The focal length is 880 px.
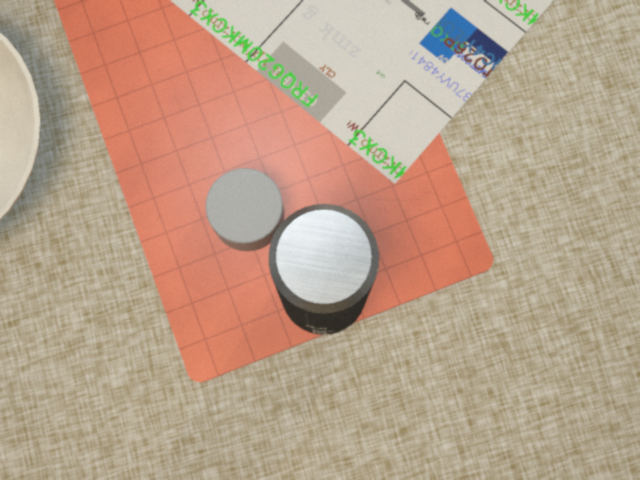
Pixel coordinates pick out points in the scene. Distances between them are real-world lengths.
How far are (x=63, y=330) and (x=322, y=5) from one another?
0.268 meters

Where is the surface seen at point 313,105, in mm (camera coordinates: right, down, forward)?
(-4, -87, 572)

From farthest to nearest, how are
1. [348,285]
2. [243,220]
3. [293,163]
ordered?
[293,163], [243,220], [348,285]

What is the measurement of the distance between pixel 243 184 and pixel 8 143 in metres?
0.157

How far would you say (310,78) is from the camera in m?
0.575

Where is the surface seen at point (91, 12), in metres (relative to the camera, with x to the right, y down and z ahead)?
(-0.151, -0.151, 0.585)

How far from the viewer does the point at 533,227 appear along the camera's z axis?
22.01 inches

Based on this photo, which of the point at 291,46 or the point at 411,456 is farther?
the point at 291,46

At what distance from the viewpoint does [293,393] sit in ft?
1.773

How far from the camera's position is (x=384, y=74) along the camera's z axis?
57.5 cm

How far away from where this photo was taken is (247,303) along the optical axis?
0.548m

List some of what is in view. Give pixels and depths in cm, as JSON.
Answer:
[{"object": "cylinder", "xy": [245, 209], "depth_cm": 52.9}]

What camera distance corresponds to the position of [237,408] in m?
0.539

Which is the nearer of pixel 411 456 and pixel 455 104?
pixel 411 456

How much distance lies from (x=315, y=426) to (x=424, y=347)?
83 millimetres

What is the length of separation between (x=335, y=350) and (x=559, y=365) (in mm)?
138

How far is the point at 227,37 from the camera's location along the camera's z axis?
0.581 metres

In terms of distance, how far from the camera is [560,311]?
0.549m
